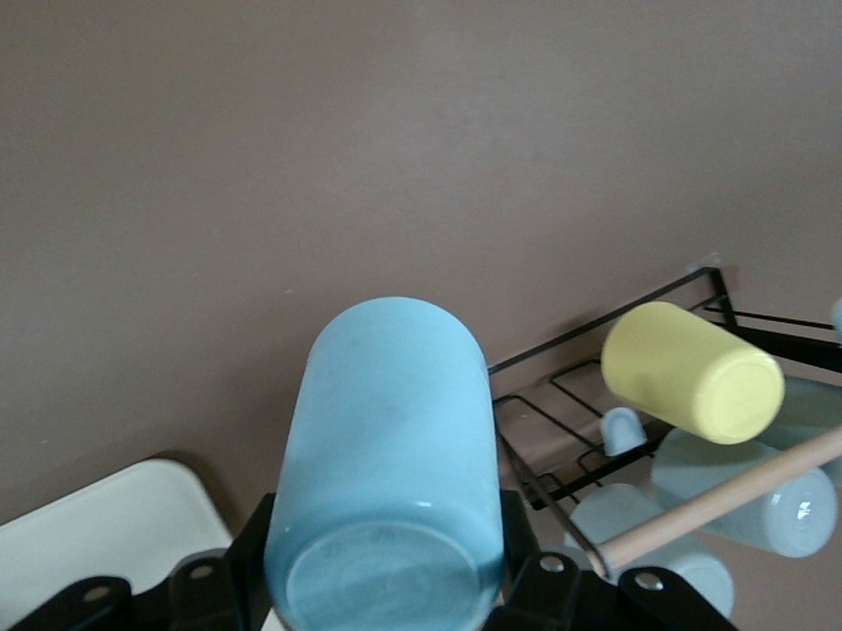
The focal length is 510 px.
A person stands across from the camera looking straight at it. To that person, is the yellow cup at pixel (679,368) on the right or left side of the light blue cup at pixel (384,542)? Left.
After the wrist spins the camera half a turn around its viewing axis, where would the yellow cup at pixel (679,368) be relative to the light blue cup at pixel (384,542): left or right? Left.
